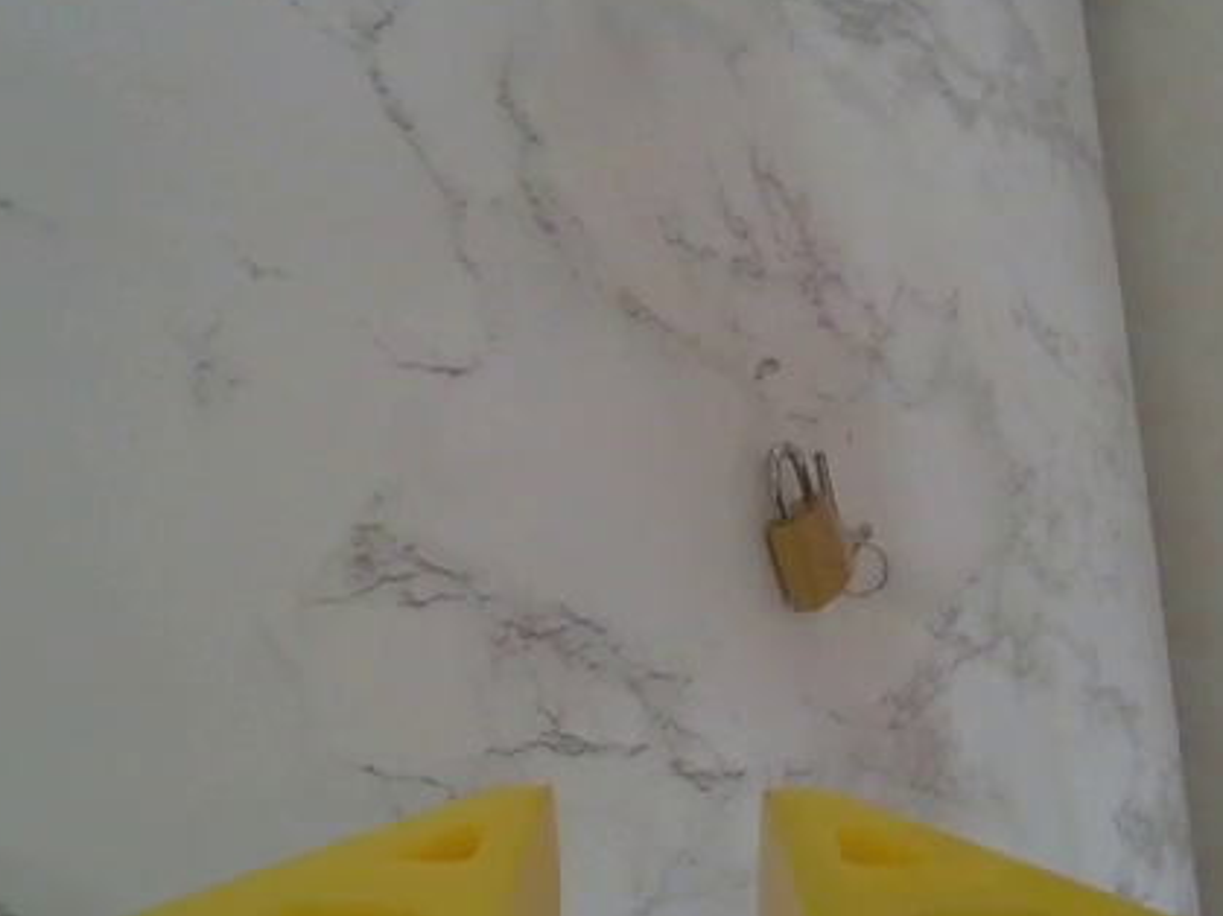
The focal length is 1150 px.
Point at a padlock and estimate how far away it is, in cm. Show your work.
Location: (812, 552)
Edge pixels: (782, 444), (827, 601)
Span in the image = √((827 - 782)² + (601 - 444)²) = 163 px
Real span ≈ 4.3 cm
Distance from the camera = focal length · real span / span in the image = 1150 · 4.3 / 163 = 30.3 cm
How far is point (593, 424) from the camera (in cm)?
24.4
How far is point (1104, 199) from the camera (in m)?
0.650
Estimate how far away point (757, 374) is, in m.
0.302
